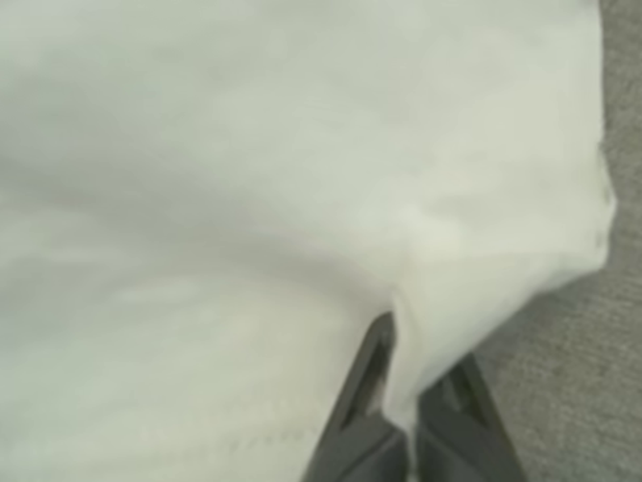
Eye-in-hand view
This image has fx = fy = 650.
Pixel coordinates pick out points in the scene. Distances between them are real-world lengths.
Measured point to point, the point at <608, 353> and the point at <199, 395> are 59 millimeters apart.
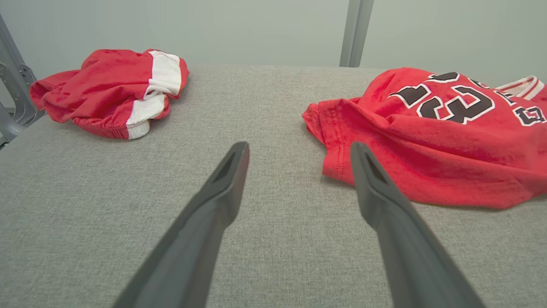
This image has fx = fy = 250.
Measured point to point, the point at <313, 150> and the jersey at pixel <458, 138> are 131 millimeters apart.
